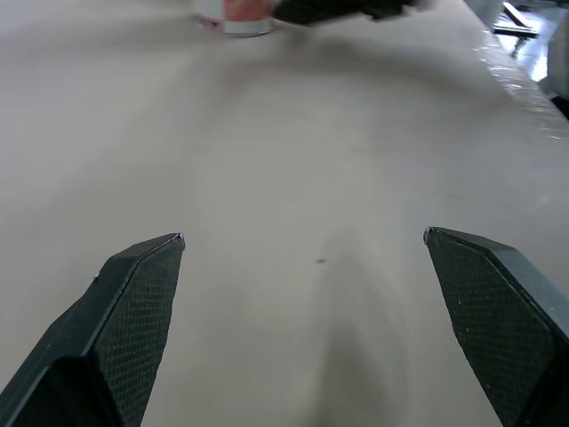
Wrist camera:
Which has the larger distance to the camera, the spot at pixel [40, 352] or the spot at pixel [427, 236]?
The spot at pixel [427, 236].
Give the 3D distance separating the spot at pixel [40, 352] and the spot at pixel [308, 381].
7 cm.
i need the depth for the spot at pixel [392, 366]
10 cm.
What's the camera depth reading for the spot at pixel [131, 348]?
7 cm.
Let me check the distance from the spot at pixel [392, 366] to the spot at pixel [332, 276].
3 cm.
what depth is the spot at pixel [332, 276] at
12 cm.
